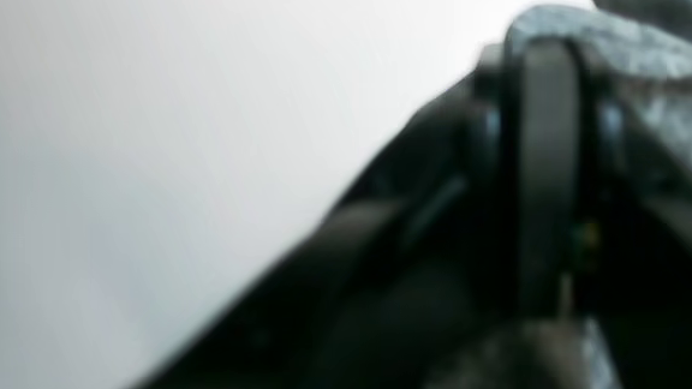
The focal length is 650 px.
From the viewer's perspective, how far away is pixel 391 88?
20.2 centimetres

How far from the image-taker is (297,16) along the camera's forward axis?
211 millimetres

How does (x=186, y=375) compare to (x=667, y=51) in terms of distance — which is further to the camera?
(x=667, y=51)

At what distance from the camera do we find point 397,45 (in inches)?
8.09

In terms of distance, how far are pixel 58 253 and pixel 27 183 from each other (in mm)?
22

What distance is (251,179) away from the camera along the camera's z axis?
0.663 feet

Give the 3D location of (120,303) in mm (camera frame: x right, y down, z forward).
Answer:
(-57, 28, 200)

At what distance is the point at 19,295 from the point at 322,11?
0.368 ft

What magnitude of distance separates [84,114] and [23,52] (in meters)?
0.027

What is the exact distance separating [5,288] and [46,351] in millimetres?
20

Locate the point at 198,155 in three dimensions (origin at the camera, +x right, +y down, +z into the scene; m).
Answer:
(-0.040, -0.012, 0.205)

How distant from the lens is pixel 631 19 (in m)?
0.202

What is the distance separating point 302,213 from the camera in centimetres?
19.8

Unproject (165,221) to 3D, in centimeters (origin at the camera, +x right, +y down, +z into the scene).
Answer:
(-4.7, 0.7, 20.2)

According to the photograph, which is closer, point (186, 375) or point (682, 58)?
point (186, 375)

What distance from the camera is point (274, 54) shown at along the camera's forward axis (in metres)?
0.209

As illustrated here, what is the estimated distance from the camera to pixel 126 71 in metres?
0.213

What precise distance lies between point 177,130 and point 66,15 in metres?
0.050

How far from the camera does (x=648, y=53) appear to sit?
0.177 metres

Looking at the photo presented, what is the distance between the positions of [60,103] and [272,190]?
0.214 feet
